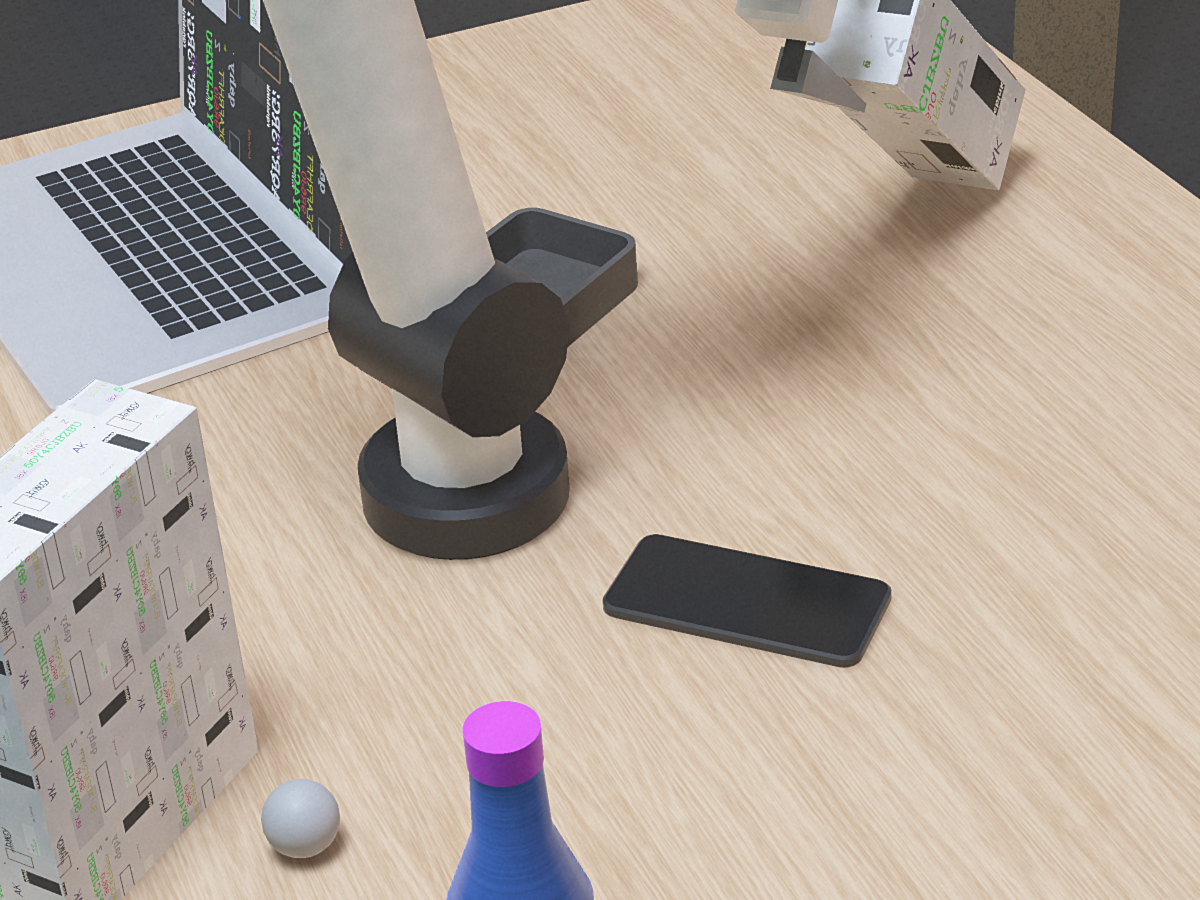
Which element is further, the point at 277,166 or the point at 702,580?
the point at 277,166

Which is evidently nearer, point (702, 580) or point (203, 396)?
point (702, 580)

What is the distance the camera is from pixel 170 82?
393.4 cm

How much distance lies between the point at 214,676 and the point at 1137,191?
79.5cm

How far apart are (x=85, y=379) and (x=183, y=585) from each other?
1.358ft

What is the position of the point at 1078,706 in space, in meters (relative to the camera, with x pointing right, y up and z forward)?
(0.248, -0.133, 1.275)

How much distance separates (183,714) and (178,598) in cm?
6.5

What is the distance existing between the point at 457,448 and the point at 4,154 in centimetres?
62.4

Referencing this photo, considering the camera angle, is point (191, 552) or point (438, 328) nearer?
point (191, 552)

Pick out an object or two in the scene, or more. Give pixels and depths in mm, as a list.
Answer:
- phone (749,600): 1348 mm
- ball (300,818): 1191 mm

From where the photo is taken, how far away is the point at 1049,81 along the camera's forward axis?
3.517 meters

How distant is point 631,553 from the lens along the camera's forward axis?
139.0 cm

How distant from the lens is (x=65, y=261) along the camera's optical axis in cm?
168.3

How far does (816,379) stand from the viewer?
5.040 feet

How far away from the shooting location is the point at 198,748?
1228 millimetres

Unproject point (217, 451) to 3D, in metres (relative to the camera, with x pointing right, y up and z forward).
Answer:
(-0.234, -0.001, 1.508)

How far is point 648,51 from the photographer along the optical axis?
1925 mm

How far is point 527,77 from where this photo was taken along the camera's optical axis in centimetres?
189.9
